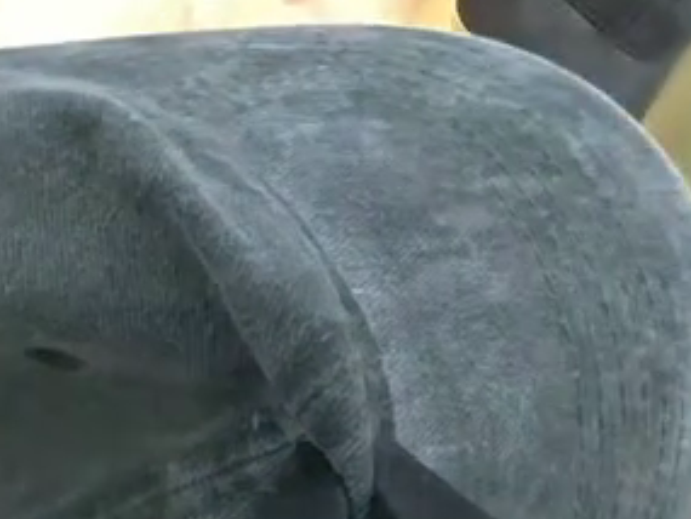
Which one is less deep in the scene, the hat @ <209, 314> or the point at <190, 13>?
a: the point at <190, 13> b: the hat @ <209, 314>
b
Say whether the point at <672, 1> is located less than 780 mm from the camera that shot this.
a: Yes b: No
a
Is the separation between the point at <583, 495> and the camera under 200 mm?
a: No b: Yes
b
Give me the depth of the point at <471, 187>.
a: 125 mm b: 69 mm
a
